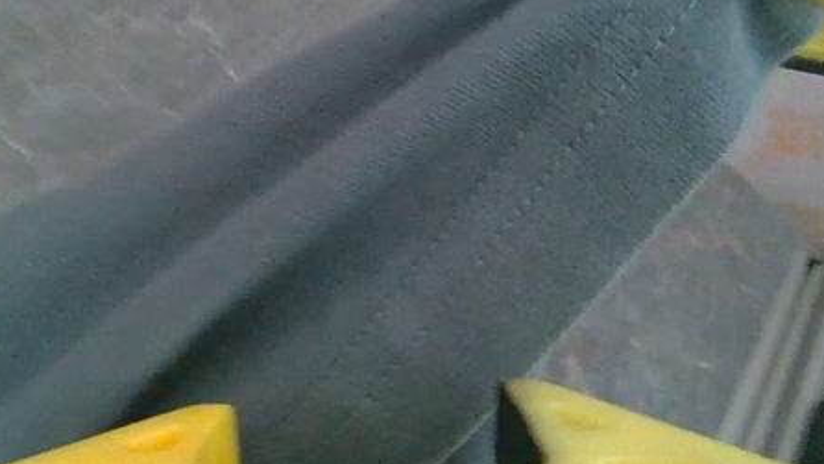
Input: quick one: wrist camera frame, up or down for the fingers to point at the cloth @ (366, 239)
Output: up
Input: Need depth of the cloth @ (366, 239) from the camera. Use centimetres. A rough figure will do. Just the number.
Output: 10
